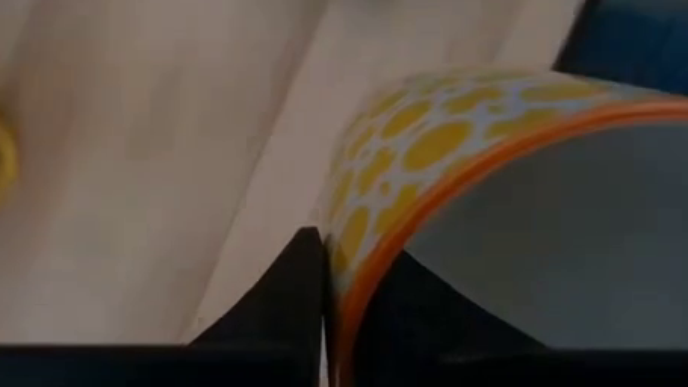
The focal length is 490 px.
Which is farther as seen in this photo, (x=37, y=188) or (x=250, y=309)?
(x=37, y=188)

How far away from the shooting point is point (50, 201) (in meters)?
0.24

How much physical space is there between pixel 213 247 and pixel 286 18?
0.471 feet

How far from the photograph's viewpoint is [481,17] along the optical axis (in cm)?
35.6

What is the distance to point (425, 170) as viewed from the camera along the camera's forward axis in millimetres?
82

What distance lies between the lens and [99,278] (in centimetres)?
26.3

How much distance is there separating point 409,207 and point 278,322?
0.089 feet

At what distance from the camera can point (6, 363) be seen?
0.03m

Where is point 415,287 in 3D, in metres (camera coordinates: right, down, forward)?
(0.011, 0.015, 0.078)

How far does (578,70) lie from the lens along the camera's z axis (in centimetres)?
41.9

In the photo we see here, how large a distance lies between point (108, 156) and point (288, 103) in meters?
0.11

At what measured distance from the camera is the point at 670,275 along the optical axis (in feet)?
0.43

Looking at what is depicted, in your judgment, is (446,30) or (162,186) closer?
(162,186)

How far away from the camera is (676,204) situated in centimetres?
12.0

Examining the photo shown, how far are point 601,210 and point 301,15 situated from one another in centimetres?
21.1

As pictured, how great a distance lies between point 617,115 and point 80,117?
243 millimetres

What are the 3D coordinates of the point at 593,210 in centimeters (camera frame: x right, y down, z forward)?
(6.5, 0.4, 13.5)

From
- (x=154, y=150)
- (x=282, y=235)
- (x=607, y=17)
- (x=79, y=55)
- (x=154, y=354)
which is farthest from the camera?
(x=607, y=17)

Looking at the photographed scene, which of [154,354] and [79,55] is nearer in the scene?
[154,354]

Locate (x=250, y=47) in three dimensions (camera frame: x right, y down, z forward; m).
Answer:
(-0.055, -0.085, 0.276)

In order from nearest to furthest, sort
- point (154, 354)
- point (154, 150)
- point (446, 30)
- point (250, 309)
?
point (154, 354) → point (250, 309) → point (154, 150) → point (446, 30)

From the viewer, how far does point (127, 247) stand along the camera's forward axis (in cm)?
26.7

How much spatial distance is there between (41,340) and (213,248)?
10.5cm
